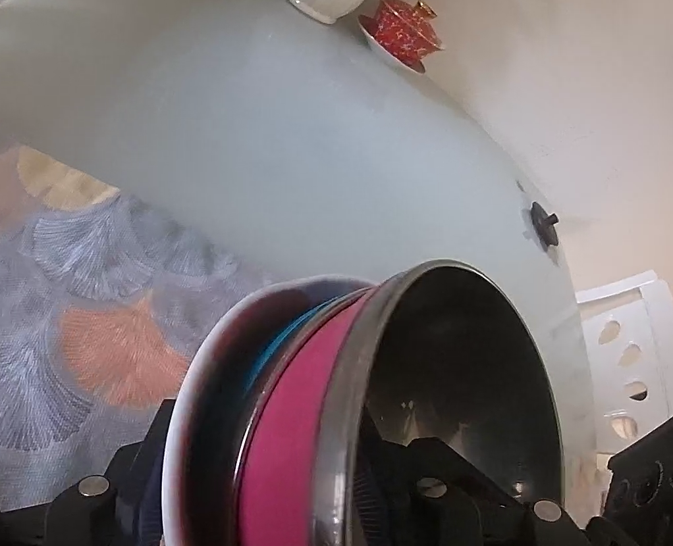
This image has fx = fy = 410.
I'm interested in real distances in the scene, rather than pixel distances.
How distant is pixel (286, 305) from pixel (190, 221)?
107 mm
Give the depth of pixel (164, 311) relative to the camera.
154 mm
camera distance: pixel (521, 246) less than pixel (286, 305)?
no
